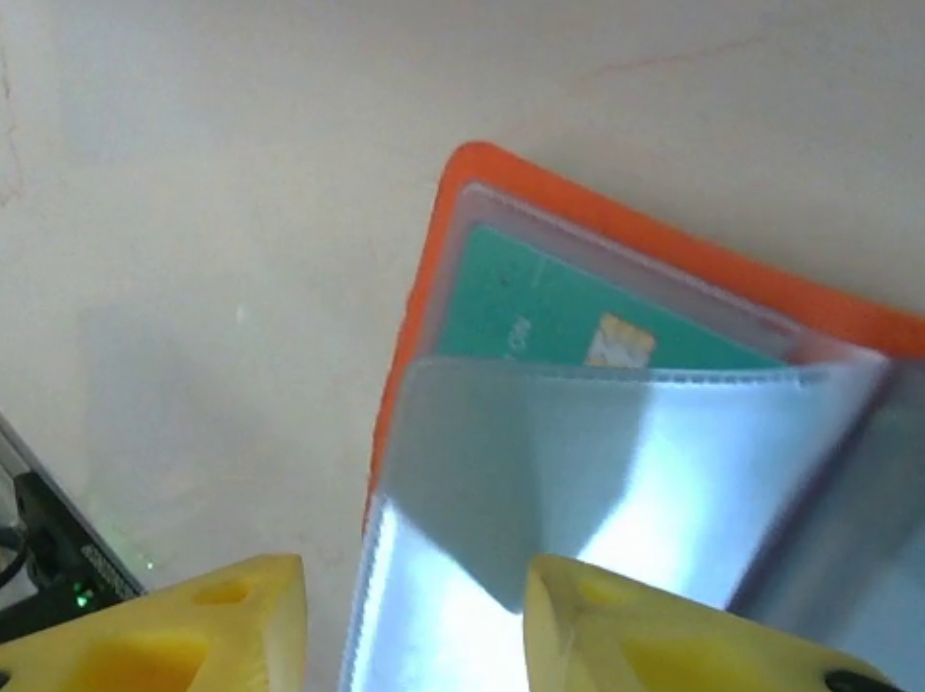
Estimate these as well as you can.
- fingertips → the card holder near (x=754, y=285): 0.063 m
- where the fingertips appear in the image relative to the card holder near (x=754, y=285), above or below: below
